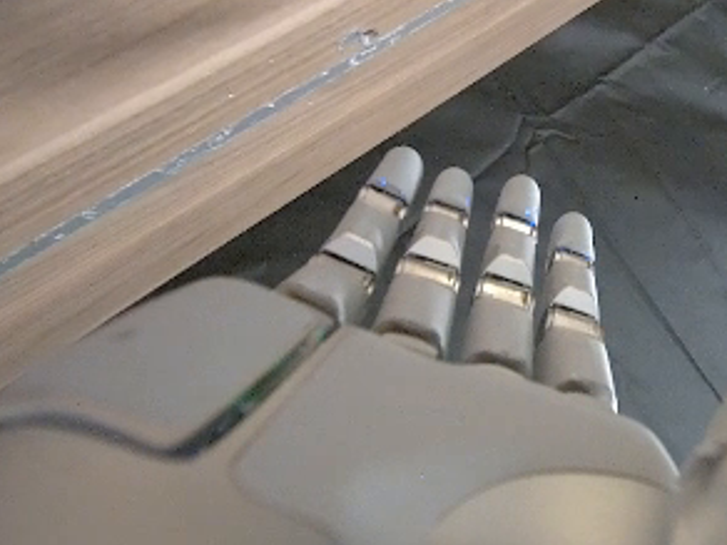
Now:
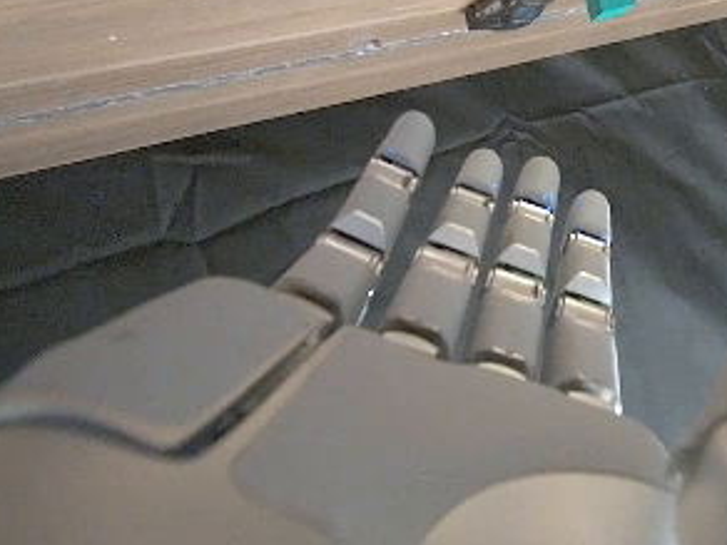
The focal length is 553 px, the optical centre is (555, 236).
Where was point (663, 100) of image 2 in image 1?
[684, 35]
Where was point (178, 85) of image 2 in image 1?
[136, 182]
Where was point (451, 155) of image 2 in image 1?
[482, 180]
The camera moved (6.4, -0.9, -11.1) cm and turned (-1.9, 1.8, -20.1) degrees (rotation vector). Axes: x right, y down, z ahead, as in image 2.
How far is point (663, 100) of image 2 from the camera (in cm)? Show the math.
In image 1: (684, 35)
Lens distortion: small, but non-square pixels can throw off triangulation
Depth by eye: about 86.6 cm
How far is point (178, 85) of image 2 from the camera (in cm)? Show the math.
In image 1: (136, 182)
Lens distortion: small, but non-square pixels can throw off triangulation
Depth by eye: about 36.6 cm
